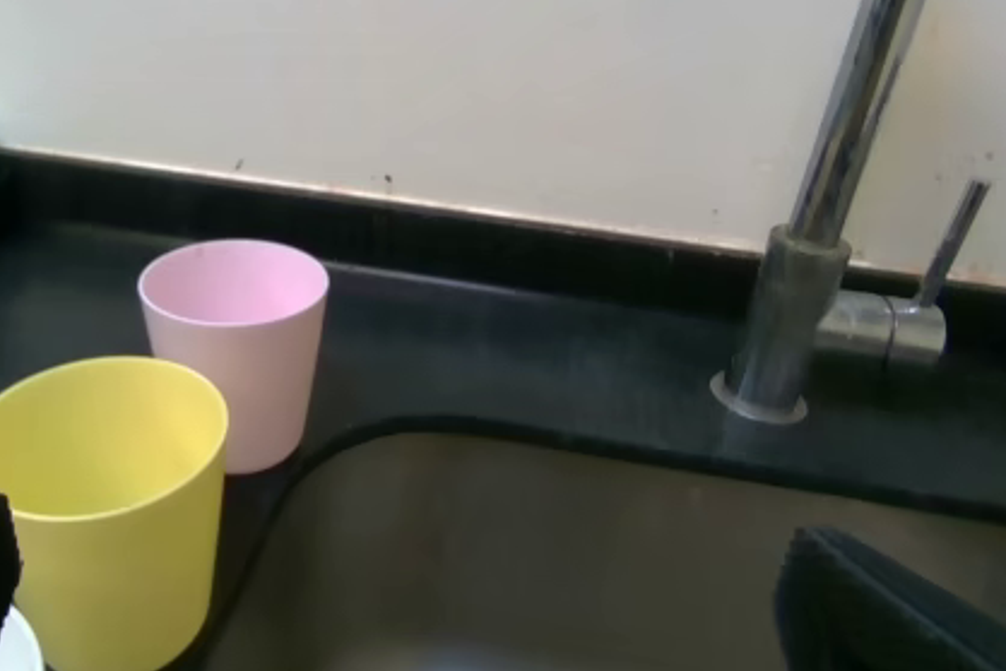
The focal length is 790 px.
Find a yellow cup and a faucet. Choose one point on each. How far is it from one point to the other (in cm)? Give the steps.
Yellow cup: at (92, 443), depth ≈ 27.5 cm
Faucet: at (809, 316), depth ≈ 38.6 cm
Offset across the image ≈ 31.2 cm
Depth offset = 38.6 - 27.5 = 11.1 cm
Total distance = √(offset across the image² + depth offset²) = √(31.2² + 11.1²) = 33.1 cm
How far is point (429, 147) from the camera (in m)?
0.501
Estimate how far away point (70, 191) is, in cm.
54.0
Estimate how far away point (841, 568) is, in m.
0.085
